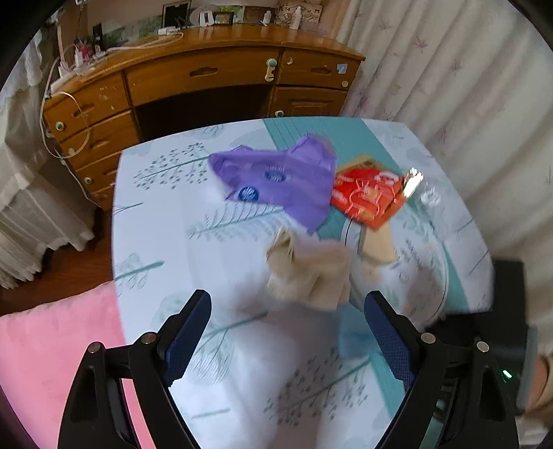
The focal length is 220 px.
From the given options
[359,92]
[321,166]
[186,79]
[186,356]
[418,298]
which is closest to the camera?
[186,356]

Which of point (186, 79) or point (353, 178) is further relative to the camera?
point (186, 79)

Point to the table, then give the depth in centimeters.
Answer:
(172, 214), 25.8 centimeters

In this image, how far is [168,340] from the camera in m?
0.068

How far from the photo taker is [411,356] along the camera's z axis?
56 millimetres

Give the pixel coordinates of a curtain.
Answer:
(454, 84)

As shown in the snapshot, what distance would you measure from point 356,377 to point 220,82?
0.852m

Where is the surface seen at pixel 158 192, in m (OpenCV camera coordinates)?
(-0.167, -0.047, 0.271)

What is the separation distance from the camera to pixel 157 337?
6.9cm

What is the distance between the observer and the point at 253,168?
23.8 cm

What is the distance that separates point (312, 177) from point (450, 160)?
2.038ft

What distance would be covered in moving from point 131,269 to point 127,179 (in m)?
0.151

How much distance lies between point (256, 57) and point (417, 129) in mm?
615

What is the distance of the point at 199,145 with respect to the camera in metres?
0.323

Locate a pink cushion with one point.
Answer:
(49, 348)

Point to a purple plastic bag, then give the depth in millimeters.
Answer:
(278, 179), 246 millimeters

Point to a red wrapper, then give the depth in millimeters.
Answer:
(366, 197), 285 millimeters

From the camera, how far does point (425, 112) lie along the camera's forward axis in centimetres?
52.7

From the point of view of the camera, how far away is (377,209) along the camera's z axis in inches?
10.85

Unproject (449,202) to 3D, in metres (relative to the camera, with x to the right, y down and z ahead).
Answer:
(0.394, -0.057, 0.373)

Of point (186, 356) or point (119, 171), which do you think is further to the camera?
point (119, 171)

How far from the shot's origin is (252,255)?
249 mm

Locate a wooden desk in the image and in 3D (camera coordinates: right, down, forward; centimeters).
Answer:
[193,81], at (-28.4, -48.9, 57.3)
